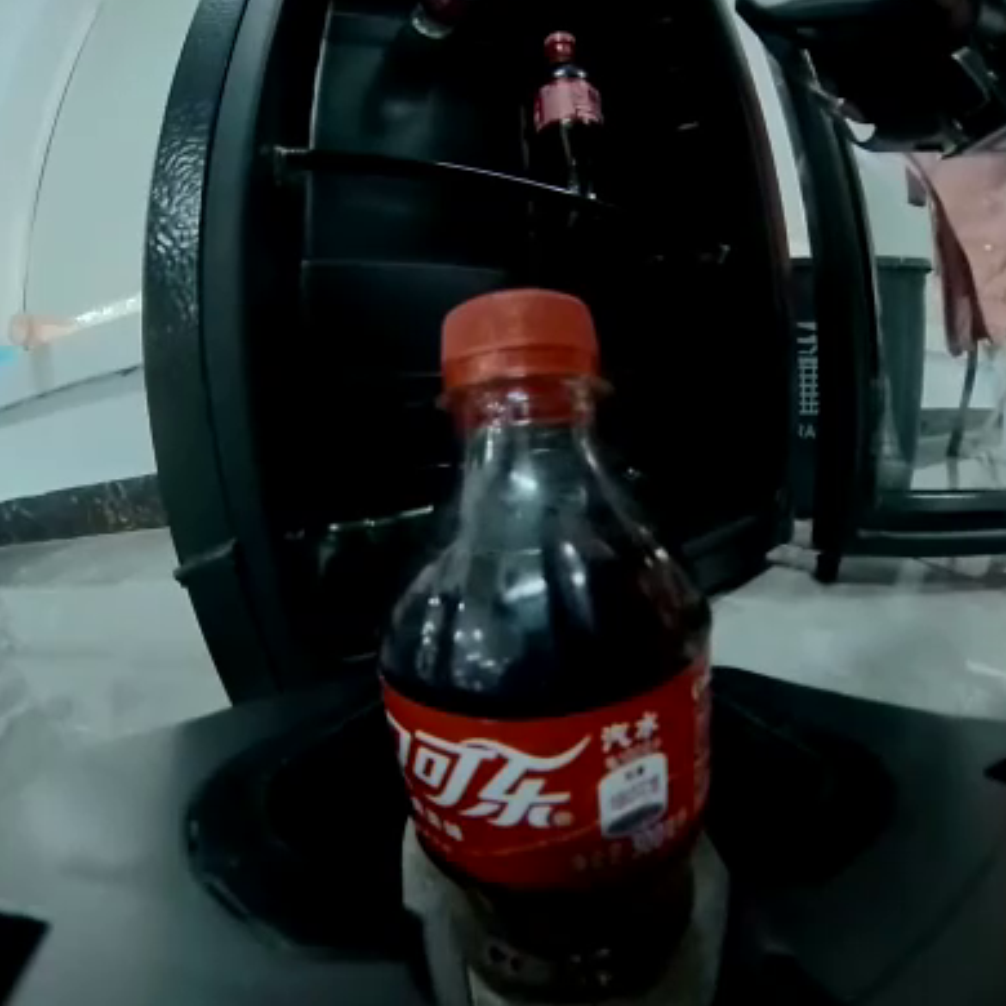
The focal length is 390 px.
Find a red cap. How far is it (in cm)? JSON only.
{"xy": [506, 334], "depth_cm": 10.2}
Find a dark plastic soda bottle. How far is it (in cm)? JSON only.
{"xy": [545, 656], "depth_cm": 8.0}
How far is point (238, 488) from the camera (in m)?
0.10
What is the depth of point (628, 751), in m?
0.08
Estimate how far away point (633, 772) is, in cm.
8.1
